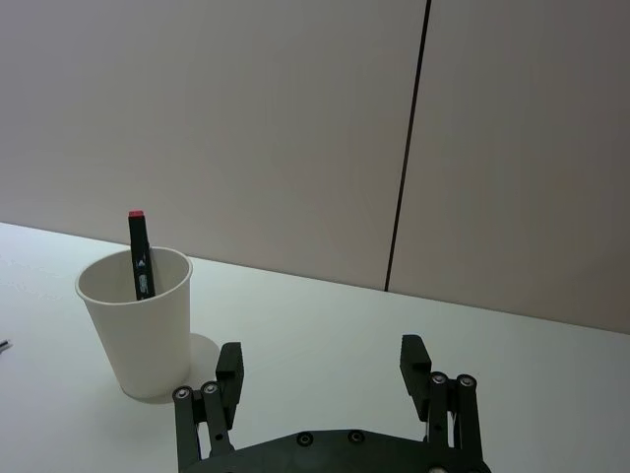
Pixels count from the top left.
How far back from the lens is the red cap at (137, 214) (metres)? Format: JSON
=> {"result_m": 0.342}
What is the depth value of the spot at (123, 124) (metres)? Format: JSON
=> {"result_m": 0.500}
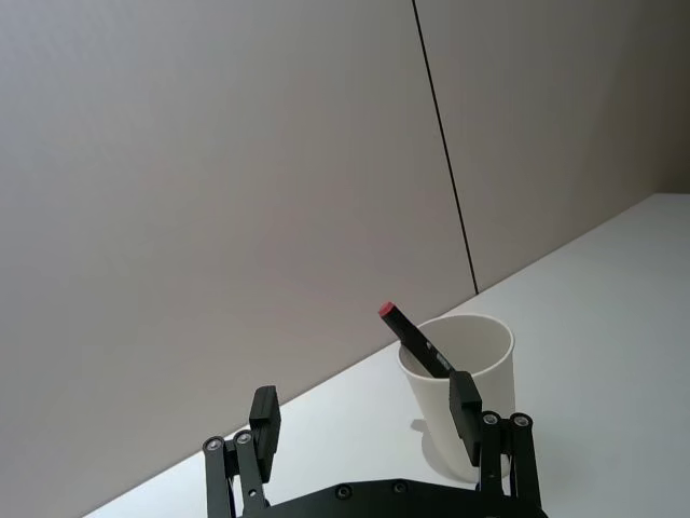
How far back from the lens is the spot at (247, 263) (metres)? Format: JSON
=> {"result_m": 0.455}
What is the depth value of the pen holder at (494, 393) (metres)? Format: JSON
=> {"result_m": 0.292}
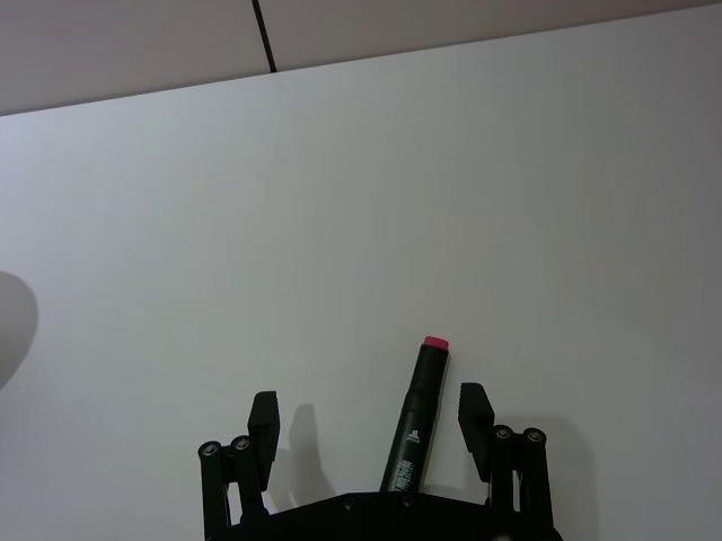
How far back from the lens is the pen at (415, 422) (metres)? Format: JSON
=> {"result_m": 0.193}
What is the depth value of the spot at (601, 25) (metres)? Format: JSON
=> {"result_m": 0.342}
